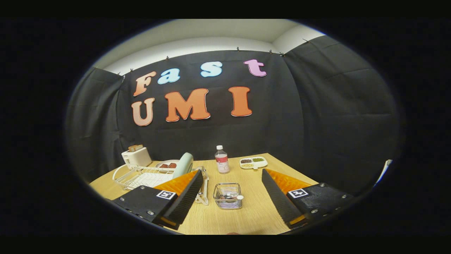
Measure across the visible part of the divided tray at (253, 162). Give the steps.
Physical span: about 16.7 cm
Edge pixels: (239, 165), (267, 161)
Apparent span = sqrt((267 - 239)^2 + (165 - 161)^2) = 28 px
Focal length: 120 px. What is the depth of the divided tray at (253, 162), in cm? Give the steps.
Distance = focal length * physical span / apparent span = 120 * 16.7 / 28 = 71.6 cm
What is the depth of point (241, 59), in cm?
79.7
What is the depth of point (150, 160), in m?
0.73
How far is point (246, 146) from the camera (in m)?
0.86
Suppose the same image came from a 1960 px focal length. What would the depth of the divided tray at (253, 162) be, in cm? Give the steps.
Distance = focal length * physical span / apparent span = 1960 * 16.7 / 28 = 1169.0 cm
